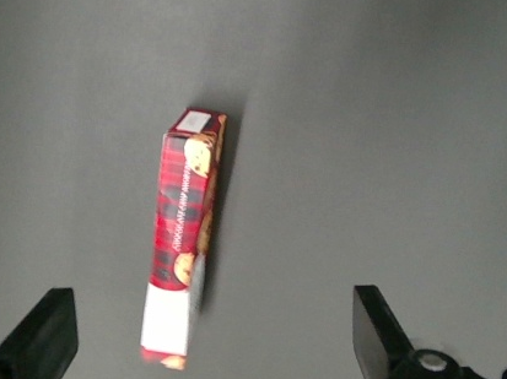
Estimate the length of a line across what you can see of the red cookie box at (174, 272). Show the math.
Real size ≈ 25.2 cm
Endpoints: (162, 365), (197, 108)
Size in the image = √((197 - 162)² + (365 - 108)²) = 259 px
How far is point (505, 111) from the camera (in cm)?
45.4
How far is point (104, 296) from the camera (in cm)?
54.2
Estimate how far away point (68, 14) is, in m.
0.446
